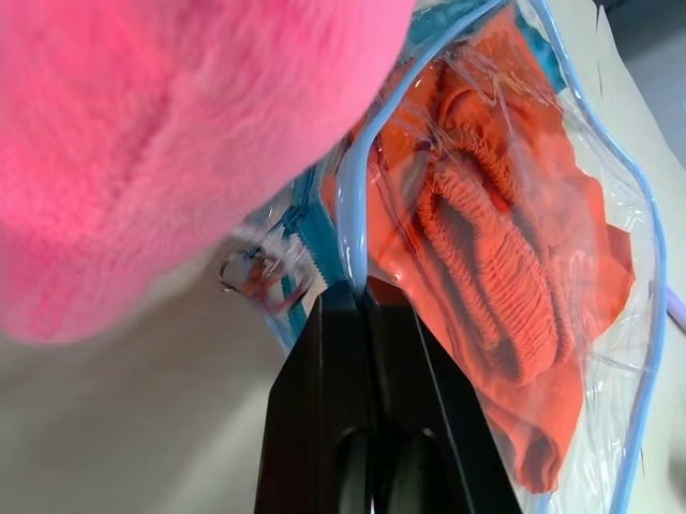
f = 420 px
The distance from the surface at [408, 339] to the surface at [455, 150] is 8.8 cm.
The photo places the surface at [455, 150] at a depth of 13.8 cm.
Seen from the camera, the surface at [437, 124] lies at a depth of 13.7 cm.
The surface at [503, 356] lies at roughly 13.3 cm from the camera.
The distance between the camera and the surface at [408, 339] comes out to 7.0 cm.
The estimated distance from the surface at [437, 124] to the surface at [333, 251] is 6.8 cm.
